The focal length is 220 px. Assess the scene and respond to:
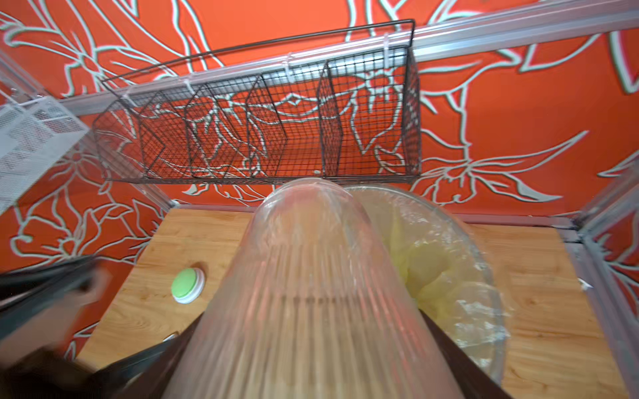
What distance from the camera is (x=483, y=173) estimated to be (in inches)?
18.05

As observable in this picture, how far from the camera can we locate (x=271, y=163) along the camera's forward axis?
1.874ft

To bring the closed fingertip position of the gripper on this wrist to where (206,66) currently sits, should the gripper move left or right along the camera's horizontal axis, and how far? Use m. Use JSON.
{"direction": "left", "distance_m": 0.190}

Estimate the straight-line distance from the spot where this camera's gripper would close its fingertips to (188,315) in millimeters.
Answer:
620

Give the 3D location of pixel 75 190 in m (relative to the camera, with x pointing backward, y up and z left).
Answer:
(-0.618, 0.010, 0.659)

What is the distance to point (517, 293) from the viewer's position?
0.431 metres

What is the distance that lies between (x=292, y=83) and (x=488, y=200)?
1.624 feet

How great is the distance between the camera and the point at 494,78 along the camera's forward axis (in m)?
0.321

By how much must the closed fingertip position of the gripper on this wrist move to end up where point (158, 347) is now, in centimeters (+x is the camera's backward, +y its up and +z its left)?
(-12.0, -8.7, 14.9)

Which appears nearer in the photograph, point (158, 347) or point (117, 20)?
point (158, 347)

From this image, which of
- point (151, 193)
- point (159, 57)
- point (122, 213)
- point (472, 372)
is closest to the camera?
point (472, 372)

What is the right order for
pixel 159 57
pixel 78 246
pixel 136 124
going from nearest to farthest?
pixel 159 57 < pixel 136 124 < pixel 78 246

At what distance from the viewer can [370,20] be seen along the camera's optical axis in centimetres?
29.5

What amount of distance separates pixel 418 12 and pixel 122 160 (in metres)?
0.857

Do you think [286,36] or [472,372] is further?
[286,36]

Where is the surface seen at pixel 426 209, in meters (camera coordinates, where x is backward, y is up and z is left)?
(-0.272, -0.017, -0.139)

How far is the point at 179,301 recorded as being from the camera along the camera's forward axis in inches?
23.04

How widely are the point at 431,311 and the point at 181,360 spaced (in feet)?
0.998

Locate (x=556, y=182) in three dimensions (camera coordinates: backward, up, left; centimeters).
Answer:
(-43.8, 2.2, -47.9)

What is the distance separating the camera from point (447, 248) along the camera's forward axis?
0.254 metres

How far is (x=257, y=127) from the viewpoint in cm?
48.9

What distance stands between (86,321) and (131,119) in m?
0.561

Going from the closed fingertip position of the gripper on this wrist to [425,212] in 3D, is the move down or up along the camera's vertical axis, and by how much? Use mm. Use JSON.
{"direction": "up", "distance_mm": 30}

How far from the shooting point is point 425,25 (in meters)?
0.287

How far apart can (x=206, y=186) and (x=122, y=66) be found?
0.356m

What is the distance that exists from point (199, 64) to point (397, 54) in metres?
0.333

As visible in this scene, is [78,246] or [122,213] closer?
[78,246]
